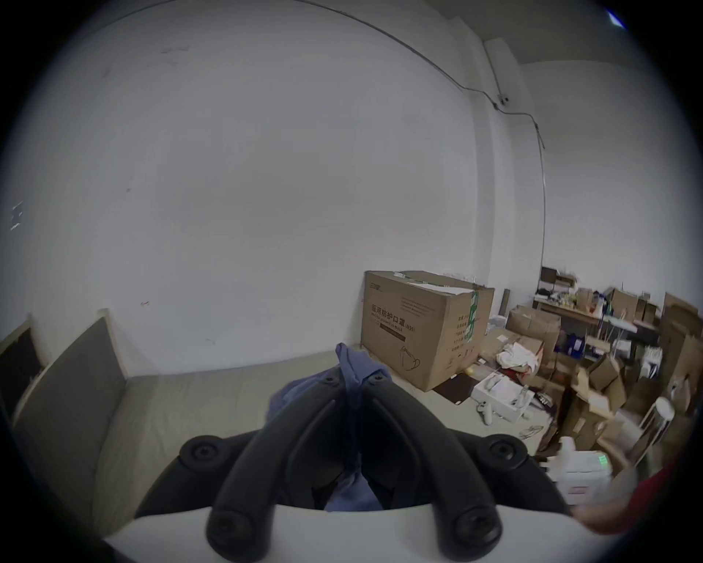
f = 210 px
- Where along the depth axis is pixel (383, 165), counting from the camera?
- 119.3 centimetres.
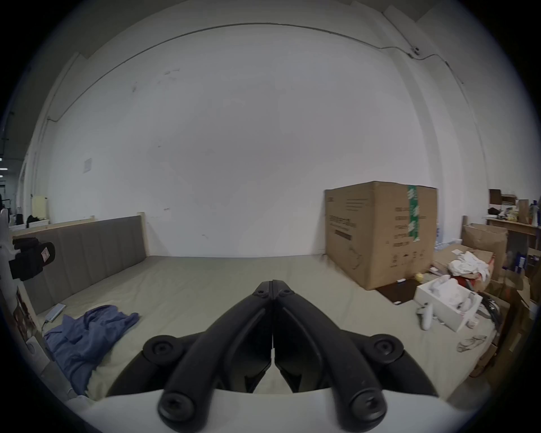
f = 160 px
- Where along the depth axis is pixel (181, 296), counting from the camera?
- 58.9 centimetres.
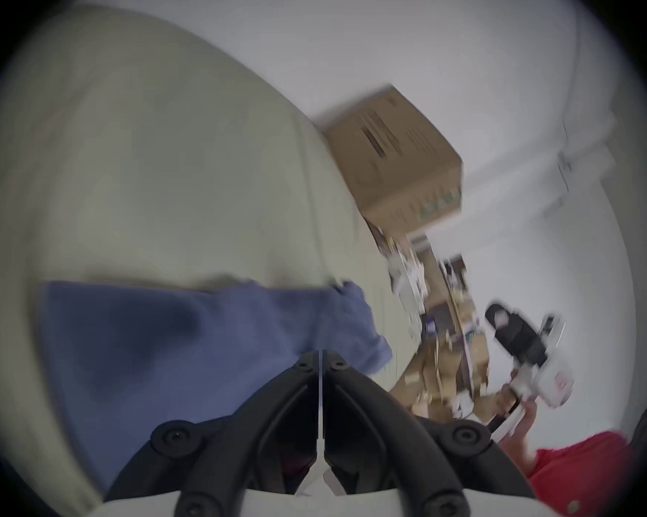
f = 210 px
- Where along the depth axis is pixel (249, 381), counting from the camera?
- 15.7 centimetres.
